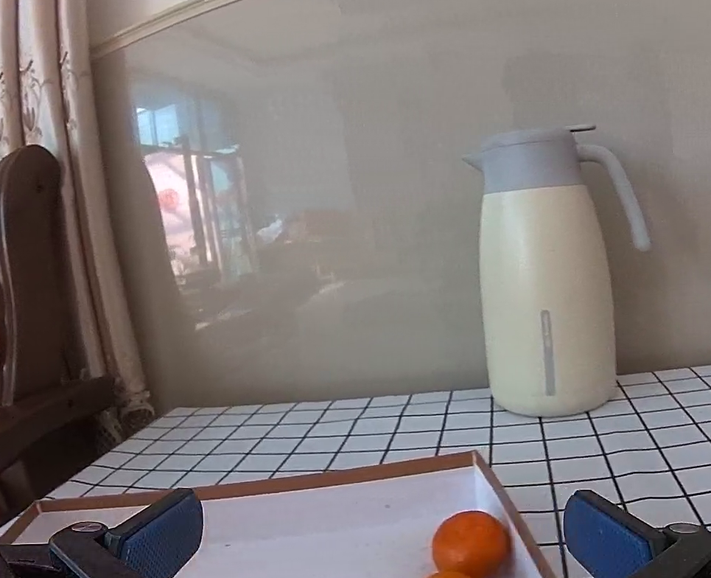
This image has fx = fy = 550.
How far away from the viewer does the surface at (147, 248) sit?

29.2 inches

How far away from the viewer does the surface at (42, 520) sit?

13.2 inches

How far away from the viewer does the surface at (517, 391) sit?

19.7 inches

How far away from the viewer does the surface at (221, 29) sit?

26.7 inches

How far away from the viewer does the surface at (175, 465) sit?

20.3 inches

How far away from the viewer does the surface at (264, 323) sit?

27.9 inches

